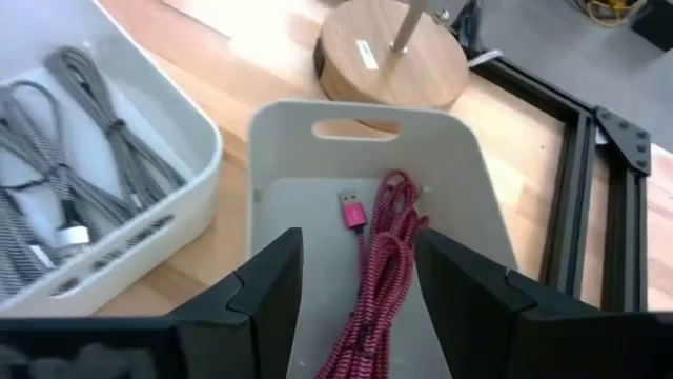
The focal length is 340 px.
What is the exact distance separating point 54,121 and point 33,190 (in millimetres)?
53

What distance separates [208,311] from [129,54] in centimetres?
19.5

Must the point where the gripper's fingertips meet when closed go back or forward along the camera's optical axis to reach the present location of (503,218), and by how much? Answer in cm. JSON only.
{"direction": "forward", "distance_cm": 8.1}

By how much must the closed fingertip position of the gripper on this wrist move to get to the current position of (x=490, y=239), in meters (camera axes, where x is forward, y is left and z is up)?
(0.088, -0.079, -0.011)

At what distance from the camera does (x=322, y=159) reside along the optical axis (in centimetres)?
24.1

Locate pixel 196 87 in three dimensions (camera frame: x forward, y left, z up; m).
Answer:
(0.280, 0.115, 0.082)

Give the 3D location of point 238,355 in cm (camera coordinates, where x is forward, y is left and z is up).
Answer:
(5.2, 1.5, -2.5)

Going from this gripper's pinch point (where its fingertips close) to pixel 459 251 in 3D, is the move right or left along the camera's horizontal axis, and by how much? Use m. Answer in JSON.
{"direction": "right", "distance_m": 0.021}

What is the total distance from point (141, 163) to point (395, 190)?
17.7 cm

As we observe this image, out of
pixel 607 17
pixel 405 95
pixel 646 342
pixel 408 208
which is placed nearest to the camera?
pixel 646 342

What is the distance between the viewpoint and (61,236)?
7.41 inches

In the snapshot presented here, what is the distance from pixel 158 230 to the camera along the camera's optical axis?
0.17 m

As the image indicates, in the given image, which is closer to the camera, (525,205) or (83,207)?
(83,207)

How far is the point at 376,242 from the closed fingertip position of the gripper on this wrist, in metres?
0.12

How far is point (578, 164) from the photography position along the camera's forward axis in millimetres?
315

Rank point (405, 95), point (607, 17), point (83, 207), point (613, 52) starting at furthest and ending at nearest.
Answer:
point (607, 17) → point (613, 52) → point (405, 95) → point (83, 207)

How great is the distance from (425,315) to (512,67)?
27.6cm

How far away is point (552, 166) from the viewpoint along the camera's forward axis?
0.33 metres

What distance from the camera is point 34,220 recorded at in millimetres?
199

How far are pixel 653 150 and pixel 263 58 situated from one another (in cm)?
42.7

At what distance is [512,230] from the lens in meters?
0.29

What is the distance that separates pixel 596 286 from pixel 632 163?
0.13 meters

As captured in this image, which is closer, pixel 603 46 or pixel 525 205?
pixel 525 205

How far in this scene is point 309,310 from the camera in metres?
0.22

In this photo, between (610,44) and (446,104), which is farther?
(610,44)

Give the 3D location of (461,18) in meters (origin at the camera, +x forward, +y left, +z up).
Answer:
(0.365, -0.134, 0.181)

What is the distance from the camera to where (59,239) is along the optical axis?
189mm
